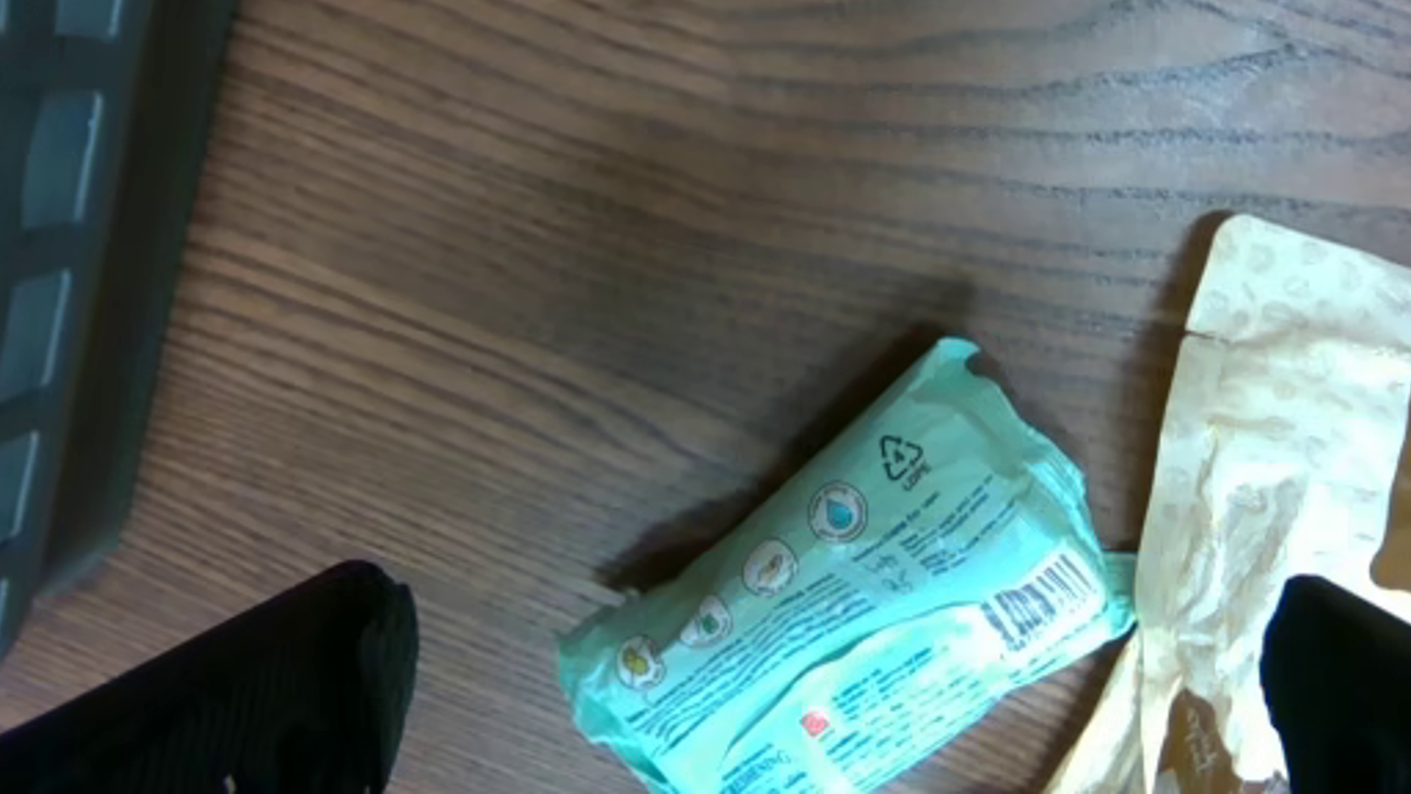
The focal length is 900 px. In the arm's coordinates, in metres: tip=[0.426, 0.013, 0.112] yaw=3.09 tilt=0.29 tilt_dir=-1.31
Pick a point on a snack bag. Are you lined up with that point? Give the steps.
Snack bag: at (913, 583)
Where the gripper would land: (867, 355)
Error right in the image ≈ 0.012 m
Error up in the image ≈ -0.043 m
Image right, in the arm's axes = (cos(yaw), sin(yaw)) = (cos(3.09), sin(3.09)) = (-0.999, 0.052)
Image up, in the arm's axes = (-sin(yaw), cos(yaw)) = (-0.052, -0.999)
Move = error right * image right + error up * image up = 0.012 * (-0.999, 0.052) + (-0.043) * (-0.052, -0.999) = (-0.010, 0.044) m
Target = tip + move = (0.426, 0.013) + (-0.010, 0.044) = (0.416, 0.057) m
Length of the move = sqrt((-0.010)^2 + 0.044^2) = 0.045 m
Lined up (within 0.02 m)? 0.045 >= 0.02, so no
